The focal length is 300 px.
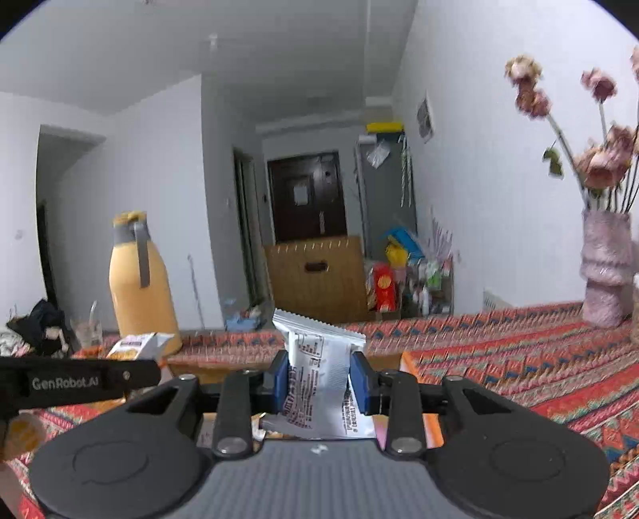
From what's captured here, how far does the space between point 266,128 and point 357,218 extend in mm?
2051

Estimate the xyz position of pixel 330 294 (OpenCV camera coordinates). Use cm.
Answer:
(3.6, 2.3, 115.2)

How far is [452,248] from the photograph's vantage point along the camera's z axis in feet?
6.023

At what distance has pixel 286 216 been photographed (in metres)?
4.718

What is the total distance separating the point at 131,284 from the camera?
0.499 metres

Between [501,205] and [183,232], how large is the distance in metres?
2.621

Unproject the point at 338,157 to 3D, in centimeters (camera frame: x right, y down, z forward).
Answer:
(28.2, -208.4, 442.5)

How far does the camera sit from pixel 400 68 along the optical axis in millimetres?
2272

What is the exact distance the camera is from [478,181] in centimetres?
128.8

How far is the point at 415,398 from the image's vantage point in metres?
0.078

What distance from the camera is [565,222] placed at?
2.187 ft

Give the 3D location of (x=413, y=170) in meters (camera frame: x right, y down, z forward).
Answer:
(0.900, -1.153, 2.643)

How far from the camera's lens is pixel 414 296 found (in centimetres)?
200.5

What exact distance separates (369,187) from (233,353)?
103.11 inches

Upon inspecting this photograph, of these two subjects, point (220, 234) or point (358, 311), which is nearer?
point (358, 311)

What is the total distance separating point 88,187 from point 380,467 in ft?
13.070

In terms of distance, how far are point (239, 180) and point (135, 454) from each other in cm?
387.3

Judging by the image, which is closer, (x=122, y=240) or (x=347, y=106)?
(x=122, y=240)

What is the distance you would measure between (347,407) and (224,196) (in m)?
3.229

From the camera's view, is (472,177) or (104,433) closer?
(104,433)

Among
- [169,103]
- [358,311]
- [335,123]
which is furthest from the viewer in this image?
[335,123]

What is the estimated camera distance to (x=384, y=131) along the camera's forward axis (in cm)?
277.4

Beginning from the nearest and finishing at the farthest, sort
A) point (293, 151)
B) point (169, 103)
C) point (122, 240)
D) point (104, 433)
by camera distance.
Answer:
point (104, 433)
point (122, 240)
point (169, 103)
point (293, 151)
